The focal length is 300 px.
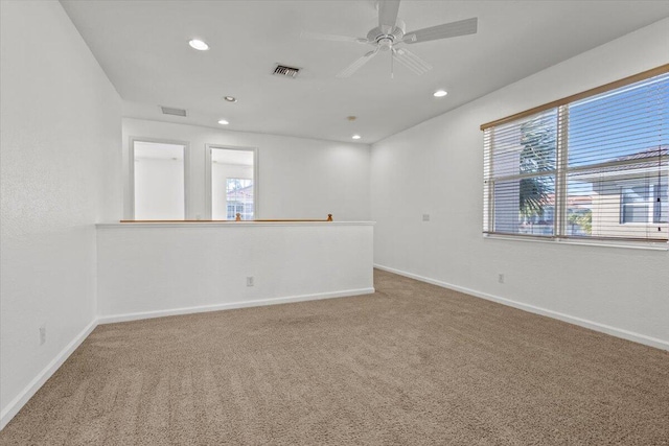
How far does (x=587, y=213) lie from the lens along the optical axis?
304 centimetres

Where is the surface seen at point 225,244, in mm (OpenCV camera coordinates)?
(-1287, 259, 3555)

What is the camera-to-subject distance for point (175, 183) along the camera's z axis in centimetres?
877

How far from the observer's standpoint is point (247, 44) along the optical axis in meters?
2.88

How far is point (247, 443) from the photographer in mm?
1428

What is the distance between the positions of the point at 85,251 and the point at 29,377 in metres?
1.21

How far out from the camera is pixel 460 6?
2.35 m

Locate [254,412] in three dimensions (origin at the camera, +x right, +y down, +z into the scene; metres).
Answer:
(-0.44, 1.04, 1.66)

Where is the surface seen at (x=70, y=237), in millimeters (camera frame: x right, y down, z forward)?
(-2126, 118, 2430)

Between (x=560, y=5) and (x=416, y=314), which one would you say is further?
(x=416, y=314)

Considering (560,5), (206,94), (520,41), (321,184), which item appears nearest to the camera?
(560,5)

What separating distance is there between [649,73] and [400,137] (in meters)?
3.61

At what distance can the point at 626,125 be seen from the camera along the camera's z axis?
274 cm

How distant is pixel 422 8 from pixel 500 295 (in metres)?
3.33

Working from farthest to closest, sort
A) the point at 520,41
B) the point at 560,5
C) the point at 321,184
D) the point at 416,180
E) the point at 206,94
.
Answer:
the point at 321,184 → the point at 416,180 → the point at 206,94 → the point at 520,41 → the point at 560,5

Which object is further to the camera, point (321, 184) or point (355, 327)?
point (321, 184)

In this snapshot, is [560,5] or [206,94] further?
[206,94]

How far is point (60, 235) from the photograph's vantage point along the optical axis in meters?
2.25

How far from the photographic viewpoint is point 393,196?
6.09 meters

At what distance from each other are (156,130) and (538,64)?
5.65 metres

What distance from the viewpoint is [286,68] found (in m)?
3.36

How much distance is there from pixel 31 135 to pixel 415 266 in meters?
5.01

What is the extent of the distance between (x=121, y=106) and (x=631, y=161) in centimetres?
608
